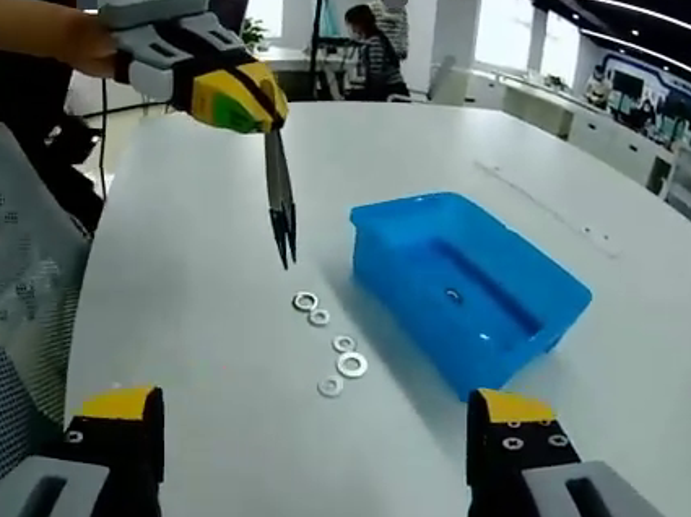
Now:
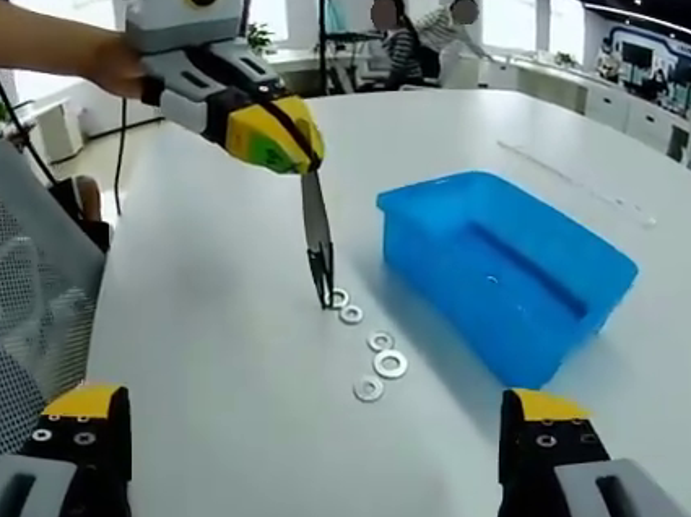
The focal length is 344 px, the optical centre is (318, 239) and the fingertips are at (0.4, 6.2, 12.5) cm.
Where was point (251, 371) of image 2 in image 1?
[222, 362]
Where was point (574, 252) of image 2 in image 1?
[533, 275]
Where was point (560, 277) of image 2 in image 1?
[518, 297]
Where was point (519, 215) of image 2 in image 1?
[484, 237]
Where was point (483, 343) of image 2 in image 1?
[439, 353]
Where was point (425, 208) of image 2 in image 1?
[395, 225]
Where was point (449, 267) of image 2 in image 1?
[413, 280]
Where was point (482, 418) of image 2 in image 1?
[435, 421]
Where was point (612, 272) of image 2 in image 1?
[567, 296]
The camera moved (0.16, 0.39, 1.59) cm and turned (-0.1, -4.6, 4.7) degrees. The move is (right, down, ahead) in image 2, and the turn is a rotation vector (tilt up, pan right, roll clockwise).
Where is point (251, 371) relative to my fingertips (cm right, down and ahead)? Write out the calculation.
Match in image 1: (222, 362)
Lens distortion: too large to triangulate
Depth by eye ≈ 18.5 cm
Right of the camera ≈ -3.9 cm
Down from the camera ≈ 7.6 cm
Offset = (right, down, depth) - fingertips = (-3.9, 7.6, 18.5) - (0.4, 6.2, 12.5) = (-4.3, 1.4, 6.0) cm
Is that point where the fingertips would close? no
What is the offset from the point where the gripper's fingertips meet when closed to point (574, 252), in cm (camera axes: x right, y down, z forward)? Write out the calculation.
Match in image 1: (533, 275)
Lens distortion: too large to triangulate
Depth by eye ≈ 20.3 cm
Right of the camera ≈ 19.0 cm
Down from the camera ≈ 1.0 cm
Offset = (right, down, depth) - fingertips = (19.0, 1.0, 20.3) - (0.4, 6.2, 12.5) = (18.6, -5.2, 7.8) cm
Is that point where the fingertips would close? no
